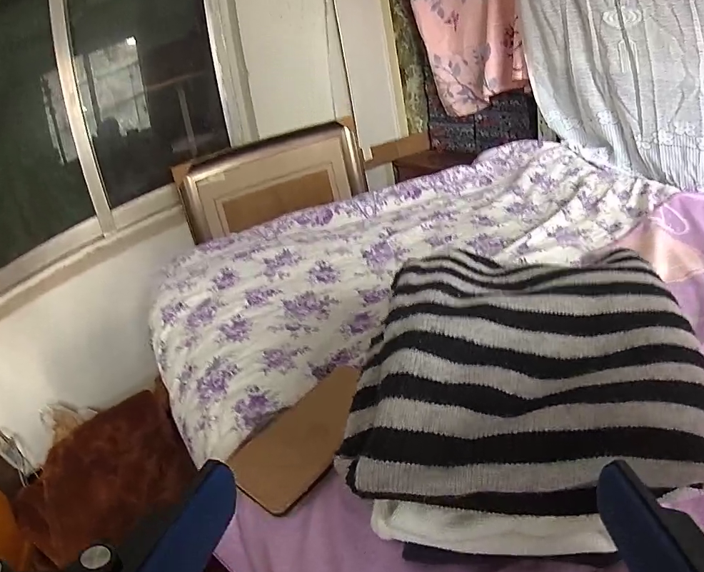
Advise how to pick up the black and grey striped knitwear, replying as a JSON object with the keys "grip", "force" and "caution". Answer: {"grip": "pinch through the folded layers or support from underneath", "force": "gentle but firm", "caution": "lift slowly and keep it level so it doesn't unfold or snag"}
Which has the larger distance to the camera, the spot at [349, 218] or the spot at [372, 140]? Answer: the spot at [372, 140]
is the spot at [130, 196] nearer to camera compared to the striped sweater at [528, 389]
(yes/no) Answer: No.
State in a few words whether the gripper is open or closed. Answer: Open, fingers wide apart
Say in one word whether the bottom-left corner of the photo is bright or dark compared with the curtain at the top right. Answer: Dark
